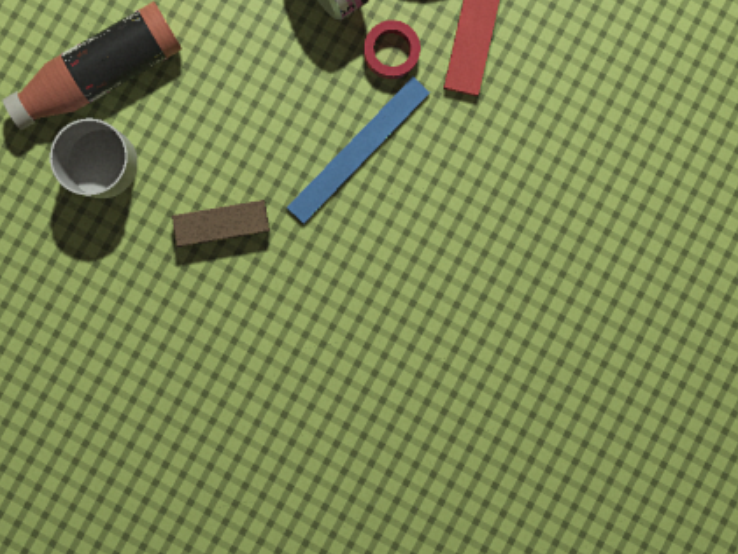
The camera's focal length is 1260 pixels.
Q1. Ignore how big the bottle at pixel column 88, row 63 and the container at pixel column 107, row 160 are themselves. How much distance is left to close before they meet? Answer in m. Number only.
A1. 0.017

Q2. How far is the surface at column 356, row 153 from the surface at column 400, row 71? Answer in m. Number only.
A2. 0.080

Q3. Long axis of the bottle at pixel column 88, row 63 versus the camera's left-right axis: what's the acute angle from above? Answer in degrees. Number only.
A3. 31

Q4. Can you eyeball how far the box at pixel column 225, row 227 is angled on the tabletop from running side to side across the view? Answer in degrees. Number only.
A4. 10

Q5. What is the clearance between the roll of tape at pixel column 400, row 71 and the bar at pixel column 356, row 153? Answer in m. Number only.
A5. 0.005

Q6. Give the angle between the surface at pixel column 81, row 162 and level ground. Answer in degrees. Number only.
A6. 0

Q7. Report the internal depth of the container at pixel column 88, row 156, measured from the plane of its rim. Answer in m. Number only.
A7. 0.062

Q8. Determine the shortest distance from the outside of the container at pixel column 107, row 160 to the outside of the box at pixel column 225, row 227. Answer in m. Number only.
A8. 0.046

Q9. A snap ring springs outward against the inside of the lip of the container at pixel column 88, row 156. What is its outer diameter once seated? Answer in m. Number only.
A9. 0.058

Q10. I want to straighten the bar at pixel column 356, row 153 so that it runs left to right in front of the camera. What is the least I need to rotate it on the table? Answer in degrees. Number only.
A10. 46

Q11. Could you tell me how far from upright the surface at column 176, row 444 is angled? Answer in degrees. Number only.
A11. 90

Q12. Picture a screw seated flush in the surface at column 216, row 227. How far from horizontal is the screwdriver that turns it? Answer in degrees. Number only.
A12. 90

